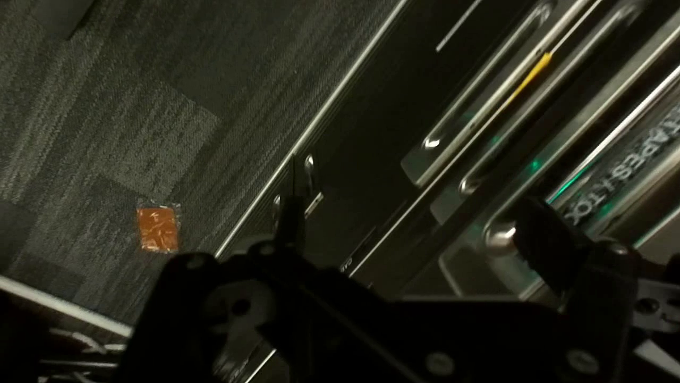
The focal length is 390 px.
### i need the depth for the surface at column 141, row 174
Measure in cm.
102.6cm

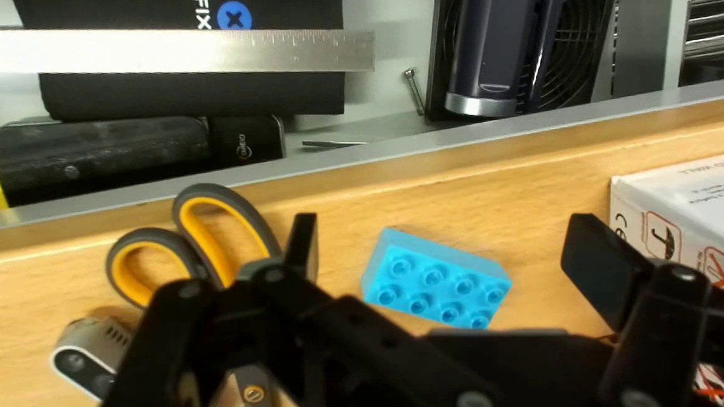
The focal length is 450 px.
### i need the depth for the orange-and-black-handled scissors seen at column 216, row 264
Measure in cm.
20.2cm

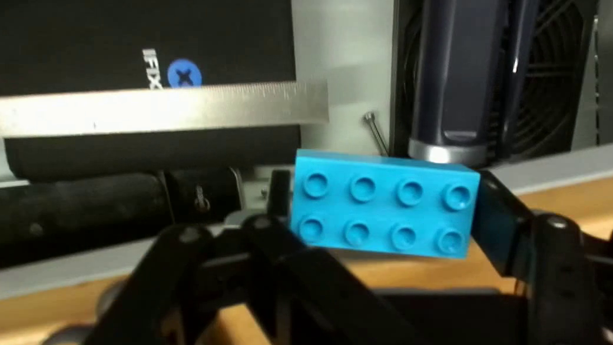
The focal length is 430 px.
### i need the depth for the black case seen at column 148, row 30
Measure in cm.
25.8cm

